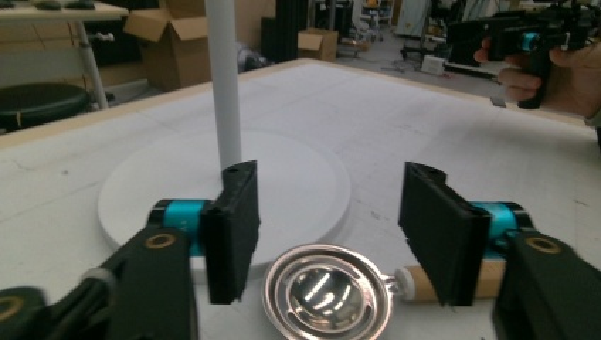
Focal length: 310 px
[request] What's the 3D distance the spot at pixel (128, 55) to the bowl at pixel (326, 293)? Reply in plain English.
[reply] The spot at pixel (128, 55) and the bowl at pixel (326, 293) sit about 279.9 centimeters from each other.
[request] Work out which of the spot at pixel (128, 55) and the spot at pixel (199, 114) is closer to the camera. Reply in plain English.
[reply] Of the spot at pixel (199, 114) and the spot at pixel (128, 55), the one nearer the lens is the spot at pixel (199, 114).
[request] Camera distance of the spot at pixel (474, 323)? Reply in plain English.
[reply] The spot at pixel (474, 323) is at a depth of 17.7 centimeters.
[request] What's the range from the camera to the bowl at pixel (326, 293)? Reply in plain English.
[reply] The bowl at pixel (326, 293) appears at a camera distance of 17.9 centimeters.
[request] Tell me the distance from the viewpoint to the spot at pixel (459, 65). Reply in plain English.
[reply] Relative to the camera, the spot at pixel (459, 65) sits at a depth of 340.0 centimeters.
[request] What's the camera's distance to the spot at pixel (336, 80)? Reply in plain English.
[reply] The depth of the spot at pixel (336, 80) is 58.0 centimeters.
